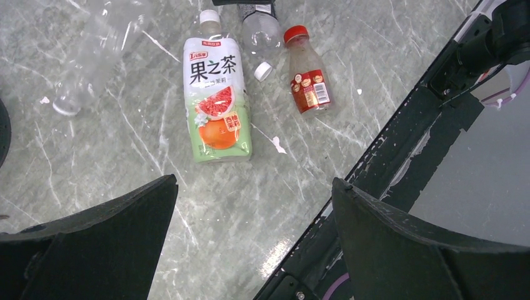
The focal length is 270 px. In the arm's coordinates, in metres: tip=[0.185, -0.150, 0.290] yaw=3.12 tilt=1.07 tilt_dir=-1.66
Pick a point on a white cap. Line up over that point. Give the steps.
White cap: pixel (264, 69)
Spot straight below the gripper: (236, 193)
Gap right in the image ≈ 0.035 m
Gap up in the image ≈ 0.194 m
Image right, in the arm's axes = (cos(yaw), sin(yaw)) = (cos(3.12), sin(3.12)) = (-1.000, 0.022)
Image up, in the arm's axes = (-sin(yaw), cos(yaw)) = (-0.022, -1.000)
Move = gap right × image right + gap up × image up = 0.035 × (-1.000, 0.022) + 0.194 × (-0.022, -1.000) = (-0.039, -0.193) m
Target = tip + move = (0.185, -0.150) + (-0.039, -0.193) = (0.146, -0.343) m
Length of the move = √((-0.039)² + (-0.193)²) = 0.197 m
Lined up to begin with (within 0.02 m)? 0.197 ≥ 0.02, so no
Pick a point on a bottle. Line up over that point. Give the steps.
Bottle: pixel (215, 102)
Spot straight below the gripper: (236, 193)
Gap right in the image ≈ -0.035 m
Gap up in the image ≈ 0.116 m
Image right, in the arm's axes = (cos(yaw), sin(yaw)) = (cos(3.12), sin(3.12)) = (-1.000, 0.022)
Image up, in the arm's axes = (-sin(yaw), cos(yaw)) = (-0.022, -1.000)
Move = gap right × image right + gap up × image up = -0.035 × (-1.000, 0.022) + 0.116 × (-0.022, -1.000) = (0.032, -0.117) m
Target = tip + move = (0.185, -0.150) + (0.032, -0.117) = (0.217, -0.267) m
Length of the move = √(0.032² + (-0.117)²) = 0.121 m
Lined up to begin with (within 0.02 m)? 0.121 ≥ 0.02, so no
